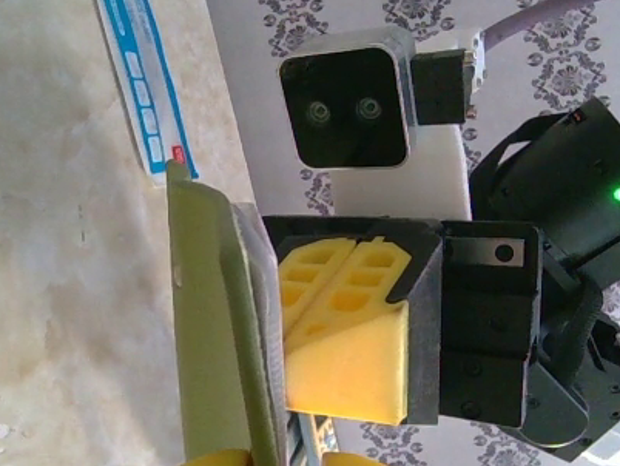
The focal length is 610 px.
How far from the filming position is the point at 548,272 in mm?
273

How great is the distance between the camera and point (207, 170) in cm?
53.8

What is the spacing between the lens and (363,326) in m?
0.152

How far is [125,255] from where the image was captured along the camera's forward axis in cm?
37.7

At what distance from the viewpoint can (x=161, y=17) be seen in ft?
1.670

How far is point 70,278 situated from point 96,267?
0.027 m

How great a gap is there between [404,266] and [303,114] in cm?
6.8

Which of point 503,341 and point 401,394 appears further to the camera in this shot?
point 503,341

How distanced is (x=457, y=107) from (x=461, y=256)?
0.163 feet

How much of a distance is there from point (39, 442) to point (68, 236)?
0.359ft

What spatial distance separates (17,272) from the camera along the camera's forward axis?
0.921ft

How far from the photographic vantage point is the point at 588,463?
2.320 feet

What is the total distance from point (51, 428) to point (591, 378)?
25.9 cm

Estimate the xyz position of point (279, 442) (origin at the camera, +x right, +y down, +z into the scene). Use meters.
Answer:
(-0.004, 0.030, 0.084)

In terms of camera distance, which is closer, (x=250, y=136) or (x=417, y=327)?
(x=417, y=327)

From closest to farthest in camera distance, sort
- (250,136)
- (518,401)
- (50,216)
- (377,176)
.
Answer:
(518,401) < (377,176) < (50,216) < (250,136)

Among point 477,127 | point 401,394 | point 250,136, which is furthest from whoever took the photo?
point 250,136

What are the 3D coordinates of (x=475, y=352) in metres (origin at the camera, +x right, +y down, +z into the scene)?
(0.055, 0.040, 0.204)

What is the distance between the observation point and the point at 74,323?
31.4 cm

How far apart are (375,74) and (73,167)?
0.706 ft

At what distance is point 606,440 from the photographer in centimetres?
30.9

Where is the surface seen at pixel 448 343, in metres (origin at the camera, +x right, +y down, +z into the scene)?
(0.047, 0.038, 0.208)

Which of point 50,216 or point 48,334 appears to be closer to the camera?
point 48,334
